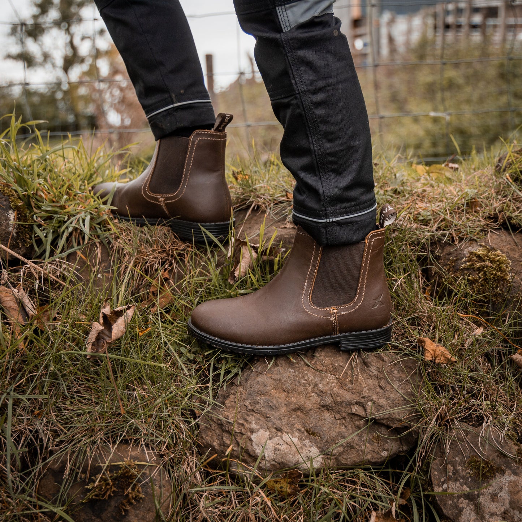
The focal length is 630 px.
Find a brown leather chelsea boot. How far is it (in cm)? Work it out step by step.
Pixel: (307, 301)
Edge pixels: (198, 339), (384, 276)
Size in pixels = sqrt((384 - 198)^2 + (339 - 276)^2) = 196 px
Real size: about 29.7 cm
Distance = focal length * real size / size in pixels = 630 * 29.7 / 196 = 95.5 cm
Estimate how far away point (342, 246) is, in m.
0.920
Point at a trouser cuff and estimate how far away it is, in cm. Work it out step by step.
Pixel: (339, 229)
Edge pixels: (295, 224), (375, 226)
Size in pixels = sqrt((375 - 295)^2 + (226 - 224)^2) = 80 px
Real size: about 11.4 cm
Distance = focal length * real size / size in pixels = 630 * 11.4 / 80 = 89.8 cm
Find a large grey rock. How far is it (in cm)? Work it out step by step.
Pixel: (315, 410)
Edge pixels: (201, 428), (414, 396)
Size in pixels = sqrt((414 - 201)^2 + (428 - 396)^2) = 215 px
Real size: about 31.9 cm
Distance = focal length * real size / size in pixels = 630 * 31.9 / 215 = 93.5 cm
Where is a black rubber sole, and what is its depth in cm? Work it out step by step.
Pixel: (278, 349)
Edge pixels: (192, 335), (391, 338)
Size in pixels = sqrt((391 - 192)^2 + (338 - 335)^2) = 199 px
Real size: about 30.4 cm
Distance = focal length * real size / size in pixels = 630 * 30.4 / 199 = 96.2 cm
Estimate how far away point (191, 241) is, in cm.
113.0
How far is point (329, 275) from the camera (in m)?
0.938
